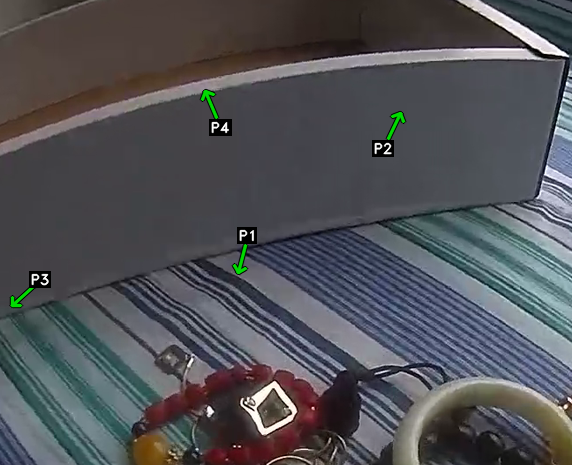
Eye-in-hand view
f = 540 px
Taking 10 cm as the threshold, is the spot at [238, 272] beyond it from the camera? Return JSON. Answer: {"estimate": true}
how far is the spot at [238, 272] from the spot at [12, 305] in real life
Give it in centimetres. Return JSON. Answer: {"estimate_cm": 13.3}
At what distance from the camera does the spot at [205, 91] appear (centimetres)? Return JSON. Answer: {"estimate_cm": 24.2}
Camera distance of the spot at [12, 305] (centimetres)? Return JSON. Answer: {"estimate_cm": 28.6}
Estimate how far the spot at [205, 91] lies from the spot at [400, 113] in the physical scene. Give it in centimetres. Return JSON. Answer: {"estimate_cm": 9.6}
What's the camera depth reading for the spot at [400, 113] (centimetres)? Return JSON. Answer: {"estimate_cm": 26.9}
